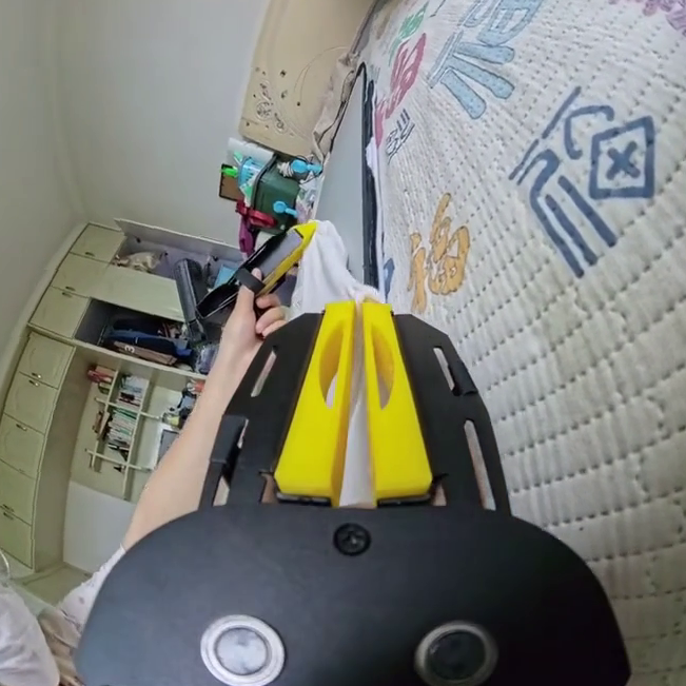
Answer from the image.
In this picture, how far from the camera is the spot at pixel [435, 317]?
[A] 15 centimetres
[B] 25 centimetres
[C] 9 centimetres
[B] 25 centimetres
What's the depth of the spot at pixel [199, 79] in this frame?
[A] 366 centimetres
[B] 83 centimetres
[C] 174 centimetres
[D] 40 centimetres
[C] 174 centimetres
whats closer to the camera the spot at pixel [304, 136] or the spot at pixel [203, 243]
[A] the spot at pixel [304, 136]
[B] the spot at pixel [203, 243]
[A] the spot at pixel [304, 136]
I want the one farther from the camera, the spot at pixel [372, 138] or the spot at pixel [596, 188].
[A] the spot at pixel [372, 138]
[B] the spot at pixel [596, 188]
[A] the spot at pixel [372, 138]
